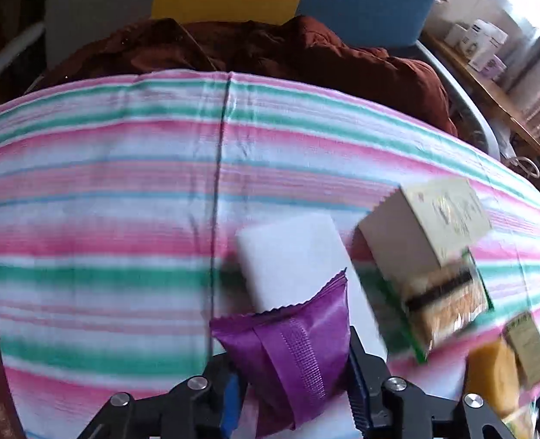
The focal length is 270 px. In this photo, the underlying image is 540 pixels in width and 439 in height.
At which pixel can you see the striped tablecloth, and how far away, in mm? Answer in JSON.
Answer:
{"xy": [102, 220], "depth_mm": 141}

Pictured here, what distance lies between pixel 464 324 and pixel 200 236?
19.2 cm

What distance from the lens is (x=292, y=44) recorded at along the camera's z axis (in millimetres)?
440

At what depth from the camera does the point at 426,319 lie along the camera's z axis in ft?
0.45

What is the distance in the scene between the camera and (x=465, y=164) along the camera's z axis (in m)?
0.28

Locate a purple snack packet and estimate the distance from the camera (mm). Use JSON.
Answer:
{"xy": [292, 358], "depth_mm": 79}

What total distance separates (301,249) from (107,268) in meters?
0.11

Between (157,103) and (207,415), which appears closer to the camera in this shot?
(207,415)

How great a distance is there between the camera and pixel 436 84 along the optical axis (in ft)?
0.96

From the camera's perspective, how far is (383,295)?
0.521ft

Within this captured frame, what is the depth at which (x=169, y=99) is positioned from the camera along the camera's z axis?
0.670 ft

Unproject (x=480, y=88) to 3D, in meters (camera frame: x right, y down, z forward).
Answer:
(0.621, -0.448, 0.554)

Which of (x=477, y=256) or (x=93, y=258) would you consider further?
(x=477, y=256)

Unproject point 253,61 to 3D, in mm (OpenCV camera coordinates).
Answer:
(-39, -306, 445)

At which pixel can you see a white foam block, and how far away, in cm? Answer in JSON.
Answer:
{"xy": [292, 259], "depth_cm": 13.7}

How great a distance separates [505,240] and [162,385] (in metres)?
0.38

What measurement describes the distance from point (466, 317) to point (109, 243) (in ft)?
0.81

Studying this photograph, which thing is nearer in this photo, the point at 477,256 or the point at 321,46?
the point at 477,256

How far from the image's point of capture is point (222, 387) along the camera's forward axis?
0.233 feet

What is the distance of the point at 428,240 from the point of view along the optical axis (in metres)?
0.13
